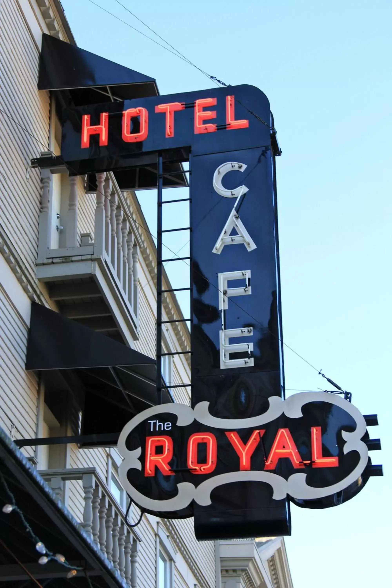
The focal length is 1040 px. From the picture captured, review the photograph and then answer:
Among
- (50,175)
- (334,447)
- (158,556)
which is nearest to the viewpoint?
(334,447)

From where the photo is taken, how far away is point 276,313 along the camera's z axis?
560 inches

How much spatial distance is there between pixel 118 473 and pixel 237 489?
2.09 meters

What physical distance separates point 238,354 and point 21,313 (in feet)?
10.2

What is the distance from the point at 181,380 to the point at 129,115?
11.0 meters

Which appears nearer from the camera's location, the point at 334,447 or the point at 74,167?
the point at 334,447

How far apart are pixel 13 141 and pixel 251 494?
20.2 feet

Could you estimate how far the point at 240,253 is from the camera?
1484 centimetres

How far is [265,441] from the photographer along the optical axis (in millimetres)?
13242

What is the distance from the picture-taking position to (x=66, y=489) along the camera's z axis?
15.2m

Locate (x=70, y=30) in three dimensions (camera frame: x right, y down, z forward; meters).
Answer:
(-2.15, -4.52, 17.83)

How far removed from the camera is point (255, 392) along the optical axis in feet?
45.0

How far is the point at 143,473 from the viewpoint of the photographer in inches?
522

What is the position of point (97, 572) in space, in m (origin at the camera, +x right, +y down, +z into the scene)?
(-1.05, 2.97, 11.10)

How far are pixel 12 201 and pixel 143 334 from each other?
308 inches

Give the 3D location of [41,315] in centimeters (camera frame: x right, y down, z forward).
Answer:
(-224, 31, 1504)

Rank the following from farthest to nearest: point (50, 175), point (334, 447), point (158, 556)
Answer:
point (158, 556) > point (50, 175) > point (334, 447)

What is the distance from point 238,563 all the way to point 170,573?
26.2 ft

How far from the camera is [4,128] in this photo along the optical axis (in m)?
14.8

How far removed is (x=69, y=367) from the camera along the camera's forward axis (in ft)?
47.9

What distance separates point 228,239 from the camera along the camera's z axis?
1493cm

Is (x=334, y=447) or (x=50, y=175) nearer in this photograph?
(x=334, y=447)

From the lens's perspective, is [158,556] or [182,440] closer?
[182,440]
